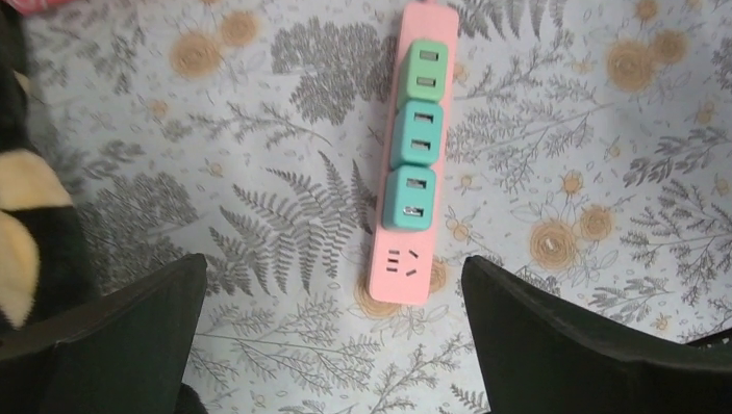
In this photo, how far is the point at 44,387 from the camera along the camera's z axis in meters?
0.065

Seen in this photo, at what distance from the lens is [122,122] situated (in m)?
0.337

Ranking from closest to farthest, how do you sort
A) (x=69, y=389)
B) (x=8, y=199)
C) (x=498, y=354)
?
1. (x=69, y=389)
2. (x=498, y=354)
3. (x=8, y=199)

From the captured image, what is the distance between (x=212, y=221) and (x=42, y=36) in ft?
0.651

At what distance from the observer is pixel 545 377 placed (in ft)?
0.305

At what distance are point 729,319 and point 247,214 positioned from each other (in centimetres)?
40.6

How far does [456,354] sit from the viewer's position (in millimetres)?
353

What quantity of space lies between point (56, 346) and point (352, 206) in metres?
0.286

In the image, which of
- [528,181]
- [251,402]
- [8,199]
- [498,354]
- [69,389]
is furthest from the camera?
[528,181]

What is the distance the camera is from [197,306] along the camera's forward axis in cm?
14.1

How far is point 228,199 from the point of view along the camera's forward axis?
1.121ft

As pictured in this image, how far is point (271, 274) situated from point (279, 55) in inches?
6.87

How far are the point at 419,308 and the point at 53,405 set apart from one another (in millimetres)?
303

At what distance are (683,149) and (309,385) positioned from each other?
0.369 m

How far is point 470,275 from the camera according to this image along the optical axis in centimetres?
14.3

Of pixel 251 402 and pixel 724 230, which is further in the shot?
pixel 724 230

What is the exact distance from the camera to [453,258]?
1.182 ft

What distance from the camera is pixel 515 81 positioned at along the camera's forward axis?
381 millimetres

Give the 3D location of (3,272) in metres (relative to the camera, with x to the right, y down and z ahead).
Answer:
(-0.181, 0.032, 0.212)

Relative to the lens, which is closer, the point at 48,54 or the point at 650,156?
the point at 48,54

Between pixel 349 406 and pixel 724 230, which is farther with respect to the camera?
pixel 724 230

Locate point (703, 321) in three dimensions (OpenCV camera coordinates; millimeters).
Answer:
(278, 95, 382)

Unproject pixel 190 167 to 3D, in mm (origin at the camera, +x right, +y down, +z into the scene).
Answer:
(-137, -30, 340)
